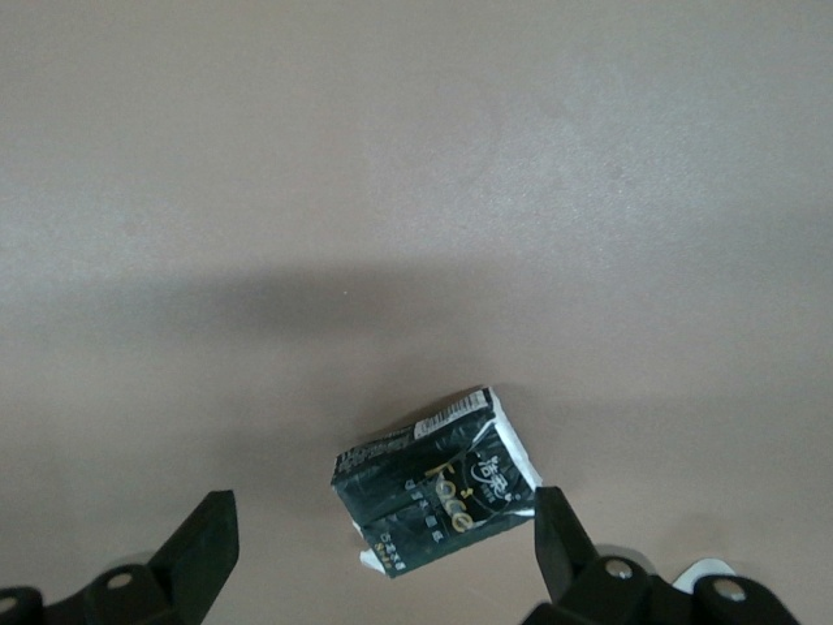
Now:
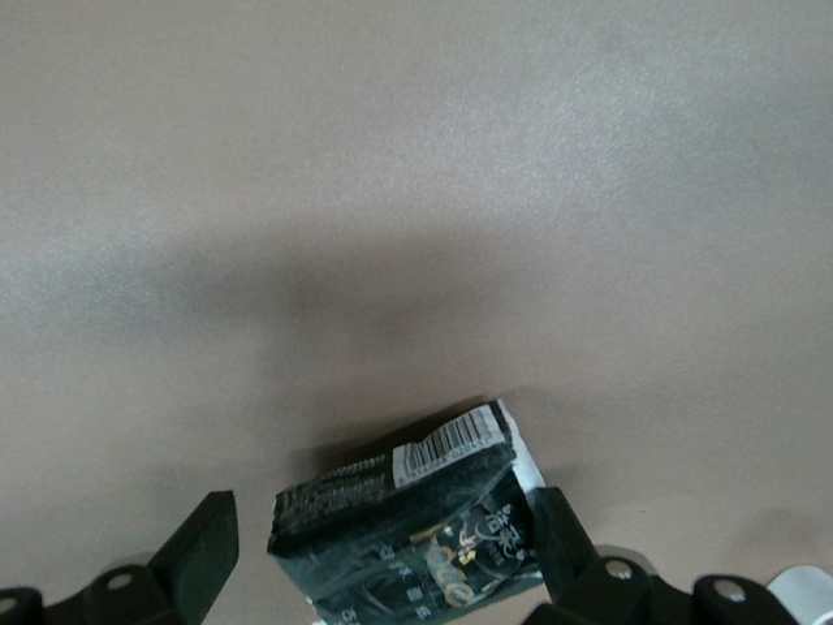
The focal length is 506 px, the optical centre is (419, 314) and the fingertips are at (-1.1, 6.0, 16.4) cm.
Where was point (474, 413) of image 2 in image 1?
[471, 395]
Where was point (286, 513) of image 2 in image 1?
[343, 463]
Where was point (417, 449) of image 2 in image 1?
[431, 419]
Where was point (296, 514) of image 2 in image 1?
[349, 462]
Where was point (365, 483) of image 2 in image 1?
[395, 441]
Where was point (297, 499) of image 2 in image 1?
[351, 454]
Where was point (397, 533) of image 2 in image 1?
[416, 470]
